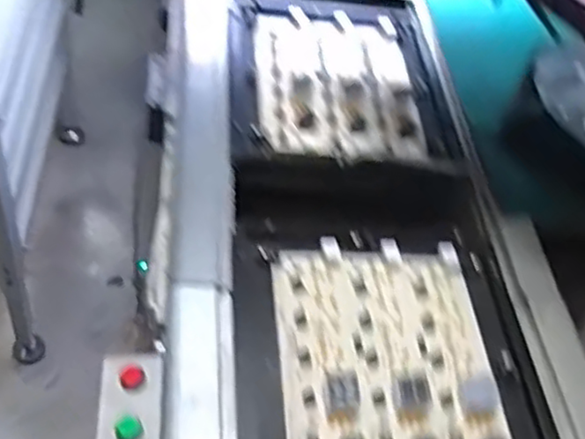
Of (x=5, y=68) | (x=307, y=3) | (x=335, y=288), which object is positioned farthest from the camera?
(x=5, y=68)

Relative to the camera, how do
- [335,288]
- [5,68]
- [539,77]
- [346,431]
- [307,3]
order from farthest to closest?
[5,68], [307,3], [539,77], [335,288], [346,431]

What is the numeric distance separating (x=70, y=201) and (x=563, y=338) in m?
1.29

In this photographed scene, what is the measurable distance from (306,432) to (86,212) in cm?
122.4

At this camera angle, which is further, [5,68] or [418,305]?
[5,68]

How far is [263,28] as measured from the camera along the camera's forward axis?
0.78 m

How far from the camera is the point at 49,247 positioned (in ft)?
4.89

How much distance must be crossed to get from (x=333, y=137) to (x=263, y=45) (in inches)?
6.10

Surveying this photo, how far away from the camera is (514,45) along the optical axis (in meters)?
0.78

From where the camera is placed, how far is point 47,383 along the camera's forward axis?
1.23m

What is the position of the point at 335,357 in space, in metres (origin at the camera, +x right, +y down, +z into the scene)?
(0.032, 0.105, 0.498)

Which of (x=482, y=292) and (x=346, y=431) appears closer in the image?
(x=346, y=431)

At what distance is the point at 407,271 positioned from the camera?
0.57 meters

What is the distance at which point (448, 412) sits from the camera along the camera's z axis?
1.577 ft

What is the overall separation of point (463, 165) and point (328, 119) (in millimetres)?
143

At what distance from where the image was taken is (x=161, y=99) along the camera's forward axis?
838mm

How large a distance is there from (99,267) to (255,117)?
900 millimetres

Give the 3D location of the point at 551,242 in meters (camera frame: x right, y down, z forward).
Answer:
(0.257, 0.025, 0.668)

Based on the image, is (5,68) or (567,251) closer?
(567,251)

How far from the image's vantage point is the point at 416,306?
54.9 cm

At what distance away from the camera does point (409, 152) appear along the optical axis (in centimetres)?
67.7

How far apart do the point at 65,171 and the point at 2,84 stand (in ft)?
2.01

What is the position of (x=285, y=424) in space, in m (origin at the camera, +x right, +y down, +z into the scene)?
(-0.005, 0.143, 0.452)
